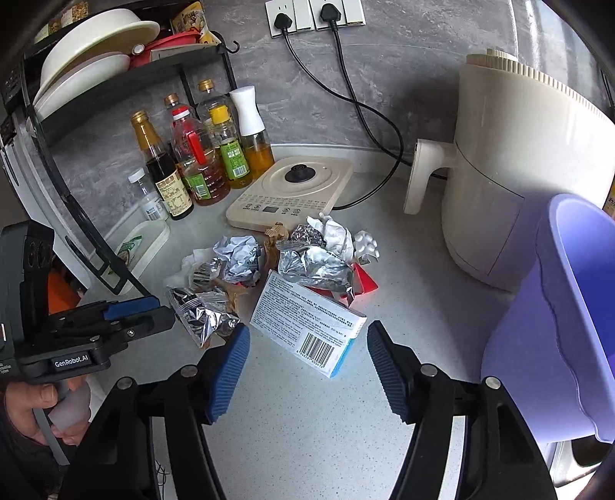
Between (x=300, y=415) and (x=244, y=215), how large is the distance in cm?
29.4

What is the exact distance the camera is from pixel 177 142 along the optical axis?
1.186 feet

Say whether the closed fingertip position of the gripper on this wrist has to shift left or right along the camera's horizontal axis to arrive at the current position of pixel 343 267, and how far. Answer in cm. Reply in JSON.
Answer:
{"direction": "right", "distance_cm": 3.4}

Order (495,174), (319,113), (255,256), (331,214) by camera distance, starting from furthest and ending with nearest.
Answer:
(319,113), (331,214), (255,256), (495,174)

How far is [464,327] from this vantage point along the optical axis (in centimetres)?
21.2

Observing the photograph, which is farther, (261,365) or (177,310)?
(261,365)

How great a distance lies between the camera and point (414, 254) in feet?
0.954

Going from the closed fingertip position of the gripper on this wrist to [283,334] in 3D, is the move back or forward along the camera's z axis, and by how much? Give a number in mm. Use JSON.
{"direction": "forward", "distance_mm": 94}

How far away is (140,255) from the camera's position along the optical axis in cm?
35.8

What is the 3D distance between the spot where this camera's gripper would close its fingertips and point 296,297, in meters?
0.096

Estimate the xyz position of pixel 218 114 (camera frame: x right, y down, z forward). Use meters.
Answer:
(-0.171, -0.286, 0.364)

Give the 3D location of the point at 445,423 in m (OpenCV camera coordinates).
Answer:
(0.039, 0.045, 0.047)

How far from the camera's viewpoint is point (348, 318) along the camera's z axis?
0.199m

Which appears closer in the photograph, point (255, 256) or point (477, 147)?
point (477, 147)

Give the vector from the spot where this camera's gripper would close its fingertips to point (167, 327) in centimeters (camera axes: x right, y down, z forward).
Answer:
(-10.9, 1.2, 2.5)

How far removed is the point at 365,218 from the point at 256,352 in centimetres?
24.8

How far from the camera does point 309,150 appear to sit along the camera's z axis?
464mm

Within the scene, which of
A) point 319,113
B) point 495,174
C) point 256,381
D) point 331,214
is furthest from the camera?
point 319,113

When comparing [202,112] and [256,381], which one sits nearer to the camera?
[256,381]

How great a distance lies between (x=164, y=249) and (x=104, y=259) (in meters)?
0.137

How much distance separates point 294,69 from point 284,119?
0.120 meters

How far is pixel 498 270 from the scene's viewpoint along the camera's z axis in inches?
8.06

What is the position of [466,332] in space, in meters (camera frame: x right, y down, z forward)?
(0.174, 0.075, 0.208)

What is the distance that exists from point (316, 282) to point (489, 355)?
18.5cm

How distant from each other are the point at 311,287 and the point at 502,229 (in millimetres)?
206

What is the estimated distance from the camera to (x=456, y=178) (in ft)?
0.732

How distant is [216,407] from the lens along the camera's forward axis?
6.5 centimetres
